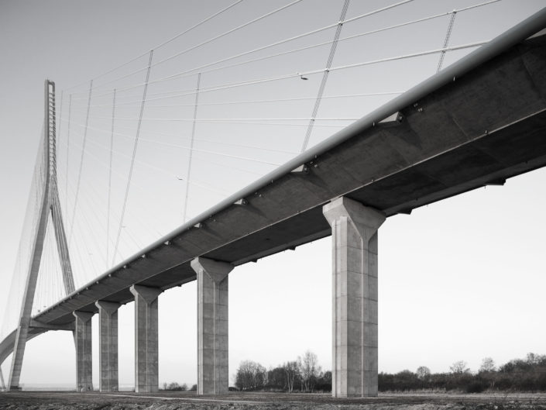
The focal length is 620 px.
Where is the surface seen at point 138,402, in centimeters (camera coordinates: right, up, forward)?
(-569, -833, 2631)

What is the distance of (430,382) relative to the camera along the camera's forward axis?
43.2m

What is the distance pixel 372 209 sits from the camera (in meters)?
29.2

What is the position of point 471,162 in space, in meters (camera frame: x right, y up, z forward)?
(7.60, 1.63, 23.89)

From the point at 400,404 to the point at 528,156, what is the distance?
12.2m

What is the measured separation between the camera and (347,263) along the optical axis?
2755 cm

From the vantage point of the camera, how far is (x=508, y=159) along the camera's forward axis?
23.6 metres

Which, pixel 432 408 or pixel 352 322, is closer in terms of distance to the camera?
pixel 432 408

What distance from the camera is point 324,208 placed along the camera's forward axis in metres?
29.1

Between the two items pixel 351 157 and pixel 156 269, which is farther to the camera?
pixel 156 269

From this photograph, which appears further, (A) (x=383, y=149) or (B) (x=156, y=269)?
(B) (x=156, y=269)

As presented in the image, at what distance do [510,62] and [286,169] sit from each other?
1154 cm

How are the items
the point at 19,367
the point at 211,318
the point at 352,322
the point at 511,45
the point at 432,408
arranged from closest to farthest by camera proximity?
1. the point at 432,408
2. the point at 511,45
3. the point at 352,322
4. the point at 211,318
5. the point at 19,367

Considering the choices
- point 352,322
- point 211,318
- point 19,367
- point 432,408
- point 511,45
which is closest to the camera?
point 432,408

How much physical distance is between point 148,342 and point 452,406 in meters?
42.3

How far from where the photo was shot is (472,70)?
19.3m

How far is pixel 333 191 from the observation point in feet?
92.5

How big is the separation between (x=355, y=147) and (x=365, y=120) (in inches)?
70.6

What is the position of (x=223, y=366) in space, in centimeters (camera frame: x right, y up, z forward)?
(-329, -1075, 4141)

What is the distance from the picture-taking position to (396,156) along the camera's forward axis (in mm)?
24281

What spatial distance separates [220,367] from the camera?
41219mm

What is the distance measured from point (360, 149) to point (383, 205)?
508 centimetres

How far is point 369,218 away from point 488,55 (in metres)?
11.9
